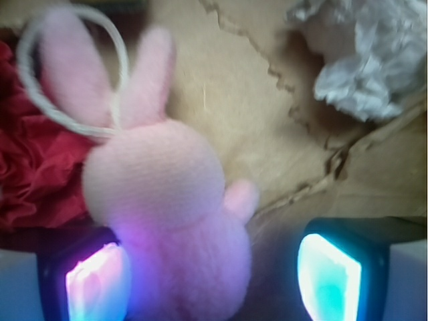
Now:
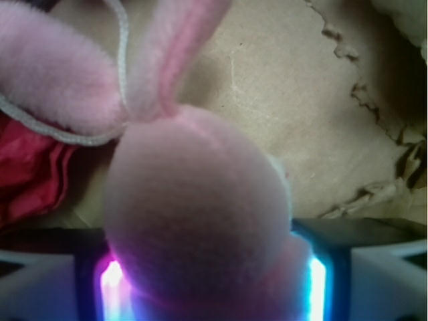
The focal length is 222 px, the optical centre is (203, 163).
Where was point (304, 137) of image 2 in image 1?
[255, 143]
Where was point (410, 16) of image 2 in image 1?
[328, 57]
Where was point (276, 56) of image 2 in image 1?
[235, 88]
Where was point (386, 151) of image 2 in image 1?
[317, 154]
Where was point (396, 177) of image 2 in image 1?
[327, 173]
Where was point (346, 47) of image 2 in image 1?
[284, 81]
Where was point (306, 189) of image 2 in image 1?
[257, 181]
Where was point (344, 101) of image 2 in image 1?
[284, 119]
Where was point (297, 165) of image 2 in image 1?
[250, 163]
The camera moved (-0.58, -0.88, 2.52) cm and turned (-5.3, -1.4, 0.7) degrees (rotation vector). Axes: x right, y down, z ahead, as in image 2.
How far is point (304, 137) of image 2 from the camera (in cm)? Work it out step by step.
In image 1: (255, 143)
Lens distortion: small
Corrected for the turn = (255, 143) rotated by (5.3, 1.4, -0.7) degrees = (261, 121)
Shift in x = 261 - 304 = -43 px
Pixels from centre = 261 - 203 = 58 px
Depth = (focal length * move right - pixels from centre * move ahead) / shift = (222 * (-0.58) - 58 * 2.52) / (-43) = (-128.76 - 146.16) / (-43) = -274.92 / (-43) = 6.4 cm
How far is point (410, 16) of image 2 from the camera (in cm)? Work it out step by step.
In image 1: (328, 57)
Lens distortion: too large to triangulate
Depth: about 4.7 cm
